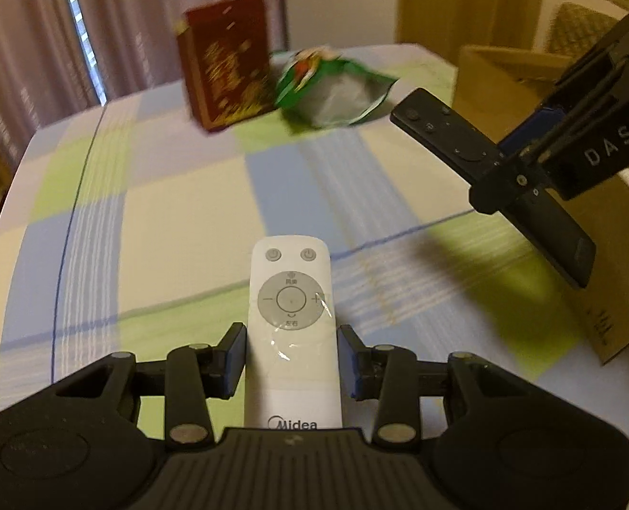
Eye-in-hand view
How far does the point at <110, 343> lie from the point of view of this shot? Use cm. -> It's about 24.1 cm away.
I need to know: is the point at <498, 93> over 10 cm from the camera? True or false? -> true
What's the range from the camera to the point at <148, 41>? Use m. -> Roughly 1.061 m from the viewpoint.
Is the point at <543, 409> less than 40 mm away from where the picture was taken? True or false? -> false
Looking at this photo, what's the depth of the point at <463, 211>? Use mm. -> 325 mm or so.
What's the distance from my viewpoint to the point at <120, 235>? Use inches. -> The point at <120, 235> sits about 12.3 in away.
